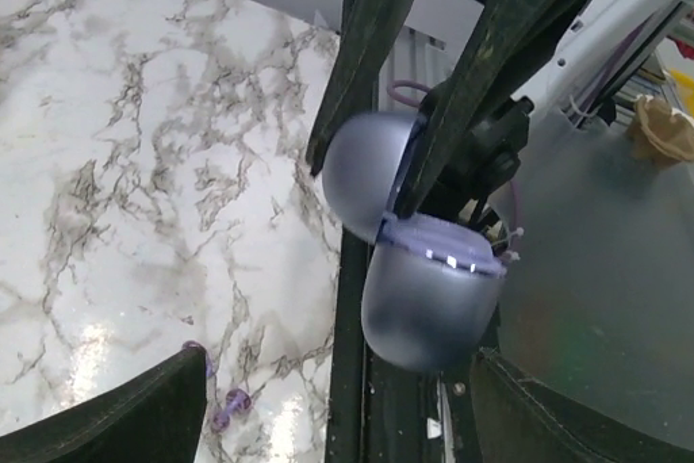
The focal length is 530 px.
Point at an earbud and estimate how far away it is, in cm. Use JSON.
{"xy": [433, 276], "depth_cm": 9.8}
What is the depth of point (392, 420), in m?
0.396
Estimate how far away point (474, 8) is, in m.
0.649
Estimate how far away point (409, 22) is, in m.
0.676
